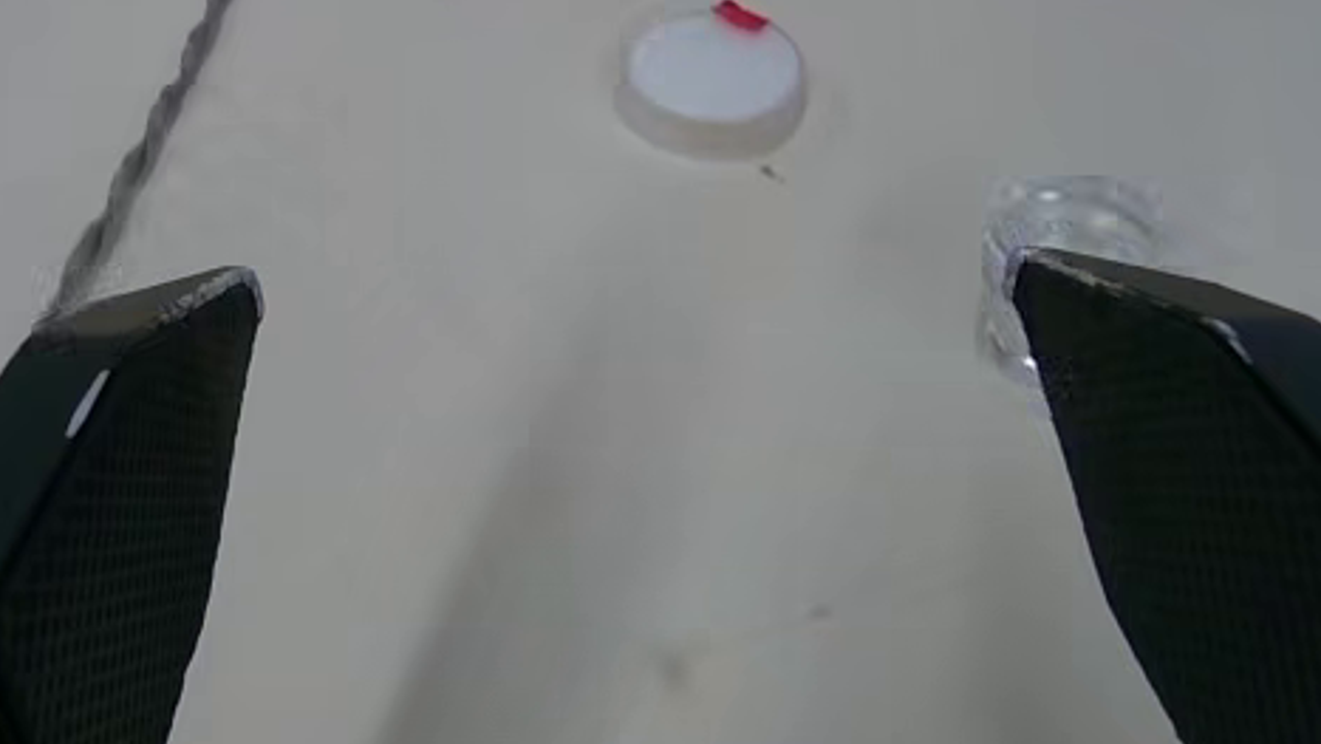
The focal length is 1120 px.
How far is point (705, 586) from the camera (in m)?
0.164
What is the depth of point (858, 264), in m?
0.209
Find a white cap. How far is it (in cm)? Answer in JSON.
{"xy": [714, 77], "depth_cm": 23.3}
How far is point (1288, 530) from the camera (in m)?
0.066
